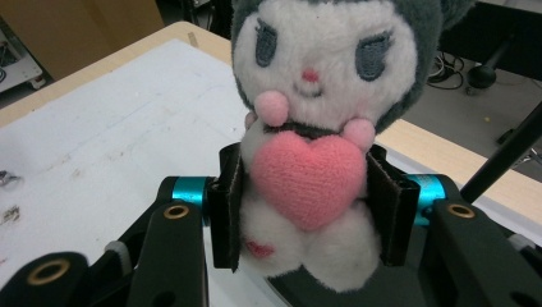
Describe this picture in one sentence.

A robot gripper holds a grey and white plush character with a pink heart above a table with a white surface.

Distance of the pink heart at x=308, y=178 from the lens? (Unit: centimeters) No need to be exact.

6 centimeters.

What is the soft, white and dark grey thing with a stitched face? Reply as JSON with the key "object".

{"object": "plush toy"}

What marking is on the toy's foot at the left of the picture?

It has a small pink patch that looks like a heart.

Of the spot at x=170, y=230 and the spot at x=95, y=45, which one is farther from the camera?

The spot at x=95, y=45.

